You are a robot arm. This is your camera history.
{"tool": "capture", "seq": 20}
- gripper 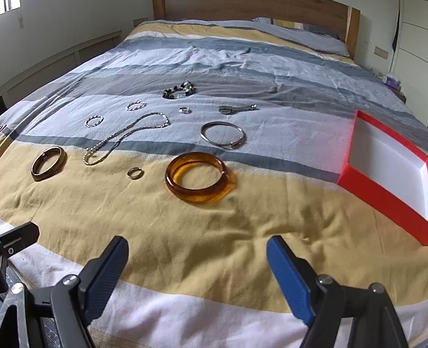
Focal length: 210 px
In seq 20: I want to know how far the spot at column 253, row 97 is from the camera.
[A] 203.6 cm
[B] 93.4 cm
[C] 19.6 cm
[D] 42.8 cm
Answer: D
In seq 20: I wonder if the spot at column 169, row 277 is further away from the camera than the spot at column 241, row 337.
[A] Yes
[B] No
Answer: A
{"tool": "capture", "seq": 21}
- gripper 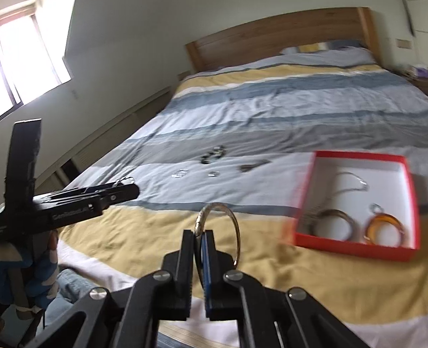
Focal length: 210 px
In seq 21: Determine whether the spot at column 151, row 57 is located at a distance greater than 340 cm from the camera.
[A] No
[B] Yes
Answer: A
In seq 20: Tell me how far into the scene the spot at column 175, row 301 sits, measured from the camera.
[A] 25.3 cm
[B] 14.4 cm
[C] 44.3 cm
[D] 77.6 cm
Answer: B
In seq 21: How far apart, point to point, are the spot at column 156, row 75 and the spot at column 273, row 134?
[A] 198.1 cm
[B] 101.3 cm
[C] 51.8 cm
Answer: A
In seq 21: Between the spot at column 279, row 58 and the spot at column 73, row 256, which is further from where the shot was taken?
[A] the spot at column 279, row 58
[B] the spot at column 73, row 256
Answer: A
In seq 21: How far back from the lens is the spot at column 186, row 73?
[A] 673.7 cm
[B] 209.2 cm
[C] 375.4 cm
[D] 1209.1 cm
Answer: B
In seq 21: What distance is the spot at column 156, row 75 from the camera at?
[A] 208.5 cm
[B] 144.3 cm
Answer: A
